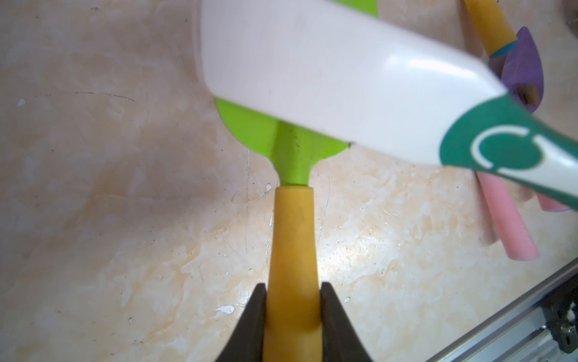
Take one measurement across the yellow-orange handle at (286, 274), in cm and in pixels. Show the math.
Real size: about 1.9 cm
Edges: (269, 274), (317, 274)
Apparent size = 317 - 269 = 48 px
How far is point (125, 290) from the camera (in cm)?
18.6
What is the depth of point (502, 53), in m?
0.244
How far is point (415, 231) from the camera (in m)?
0.240
